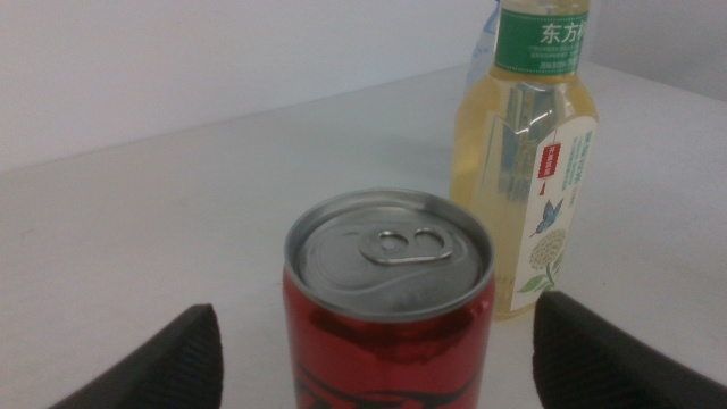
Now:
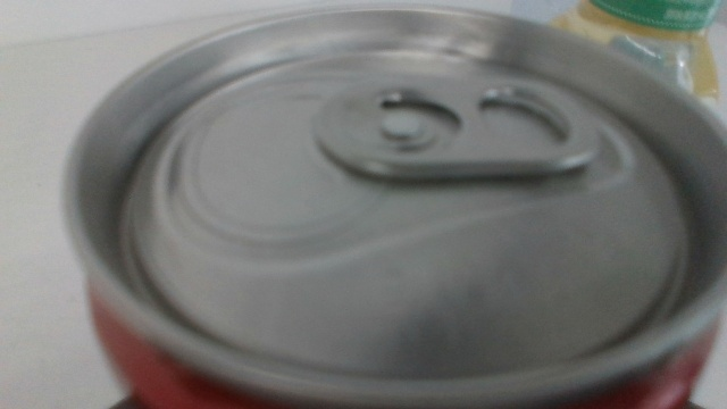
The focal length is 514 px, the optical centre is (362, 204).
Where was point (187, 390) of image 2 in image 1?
on the gripper
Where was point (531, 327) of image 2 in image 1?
on the gripper
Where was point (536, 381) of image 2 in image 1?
on the gripper
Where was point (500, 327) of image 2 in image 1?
on the gripper
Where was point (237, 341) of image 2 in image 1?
on the gripper
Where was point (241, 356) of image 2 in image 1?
on the gripper
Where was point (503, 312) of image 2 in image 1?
on the gripper
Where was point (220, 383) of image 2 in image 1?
on the gripper
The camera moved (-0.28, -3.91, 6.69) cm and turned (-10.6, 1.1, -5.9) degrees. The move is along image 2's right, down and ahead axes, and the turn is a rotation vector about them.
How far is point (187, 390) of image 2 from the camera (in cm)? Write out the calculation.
In image 1: it moves with the camera, so can't triangulate
Depth ≈ 8.0 cm
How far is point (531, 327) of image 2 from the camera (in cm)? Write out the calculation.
In image 1: it moves with the camera, so can't triangulate
Depth ≈ 9.8 cm
